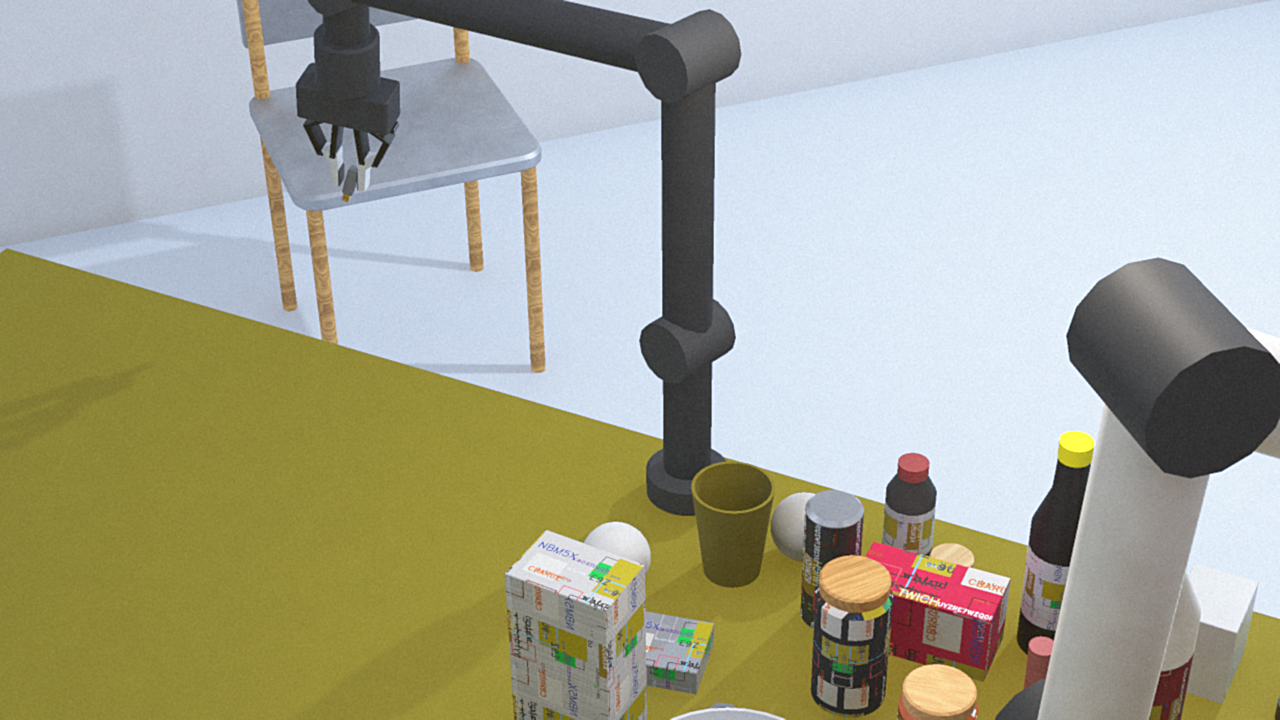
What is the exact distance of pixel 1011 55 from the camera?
15.770ft

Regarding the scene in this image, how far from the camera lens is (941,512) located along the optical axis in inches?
133.98

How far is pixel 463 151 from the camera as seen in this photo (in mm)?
3501

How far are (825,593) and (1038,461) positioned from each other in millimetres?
1863

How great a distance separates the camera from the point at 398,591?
76.47 inches

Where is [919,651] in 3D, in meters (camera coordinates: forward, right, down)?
(1.843, 0.254, 0.265)

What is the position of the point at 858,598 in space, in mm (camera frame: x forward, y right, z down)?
(1717, 185, 202)

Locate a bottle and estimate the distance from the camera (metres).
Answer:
(1054, 540), 1.774 metres

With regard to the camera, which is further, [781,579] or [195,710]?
[781,579]

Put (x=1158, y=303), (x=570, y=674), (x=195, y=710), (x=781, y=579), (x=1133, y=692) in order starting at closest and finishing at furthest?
(x=1158, y=303) → (x=1133, y=692) → (x=570, y=674) → (x=195, y=710) → (x=781, y=579)

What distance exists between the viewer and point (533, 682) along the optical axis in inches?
68.07

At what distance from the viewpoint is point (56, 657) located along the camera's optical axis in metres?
1.872

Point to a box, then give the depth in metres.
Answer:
(677, 651), 1.831 metres

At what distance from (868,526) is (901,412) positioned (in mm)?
1642

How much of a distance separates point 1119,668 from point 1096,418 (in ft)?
7.498

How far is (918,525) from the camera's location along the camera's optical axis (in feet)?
6.326

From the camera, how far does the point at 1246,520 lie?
337.6cm

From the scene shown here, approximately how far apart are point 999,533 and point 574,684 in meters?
1.777

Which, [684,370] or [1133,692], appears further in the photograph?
[684,370]
